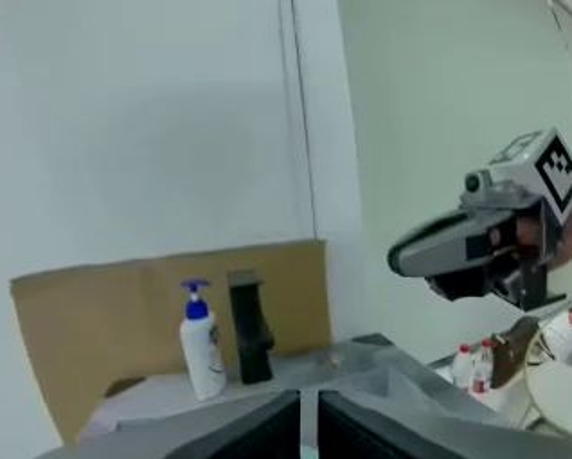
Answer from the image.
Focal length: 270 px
**i need the depth for the point at 317,375
Answer in centimetres.**
38.8

**i need the depth for the point at 243,193
Answer in centimetres.**
48.7

**i need the depth for the point at 437,87
Answer in centimetres.**
79.4

**i need the depth for the point at 247,168
Answer in centimetres.**
48.8

**i need the depth for the point at 502,126
Answer in centimetres.**
86.5

**i need the depth for the point at 439,139
Answer in centimetres.**
79.7

